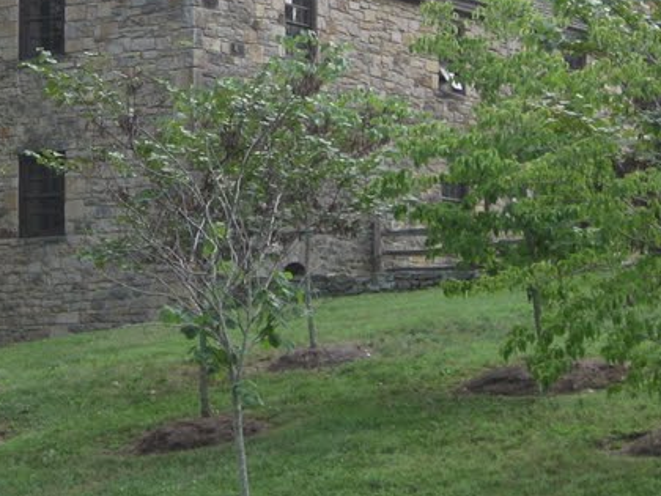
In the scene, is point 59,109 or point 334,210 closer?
point 334,210

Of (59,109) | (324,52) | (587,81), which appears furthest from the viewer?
(59,109)

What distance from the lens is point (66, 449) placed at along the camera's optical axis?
1683 cm

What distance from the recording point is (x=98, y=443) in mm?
16962

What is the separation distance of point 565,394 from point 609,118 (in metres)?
3.77

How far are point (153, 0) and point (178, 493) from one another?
37.7 ft

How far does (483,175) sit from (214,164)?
2.59 meters

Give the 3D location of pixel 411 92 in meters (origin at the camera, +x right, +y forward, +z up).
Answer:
(1.25, 28.18, 2.41)

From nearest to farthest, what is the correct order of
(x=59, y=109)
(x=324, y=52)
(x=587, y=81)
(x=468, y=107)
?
(x=587, y=81) < (x=324, y=52) < (x=59, y=109) < (x=468, y=107)

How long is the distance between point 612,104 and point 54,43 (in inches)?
568

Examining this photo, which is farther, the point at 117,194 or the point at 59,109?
the point at 59,109

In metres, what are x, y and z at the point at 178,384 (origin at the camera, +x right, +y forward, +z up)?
(-1.59, 19.04, -1.44)

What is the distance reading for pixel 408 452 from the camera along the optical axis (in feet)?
48.9

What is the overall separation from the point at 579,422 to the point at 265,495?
2.79 metres

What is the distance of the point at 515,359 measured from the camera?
1778 cm

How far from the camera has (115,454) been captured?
1647cm

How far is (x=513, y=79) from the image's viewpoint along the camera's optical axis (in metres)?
14.3

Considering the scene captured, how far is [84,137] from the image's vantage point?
24.9 metres

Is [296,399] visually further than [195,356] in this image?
Yes

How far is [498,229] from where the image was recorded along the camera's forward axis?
15198 mm

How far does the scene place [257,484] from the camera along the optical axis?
14492 millimetres

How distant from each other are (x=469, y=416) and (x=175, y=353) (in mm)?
5914

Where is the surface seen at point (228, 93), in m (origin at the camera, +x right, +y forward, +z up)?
(-0.75, 13.39, 1.14)
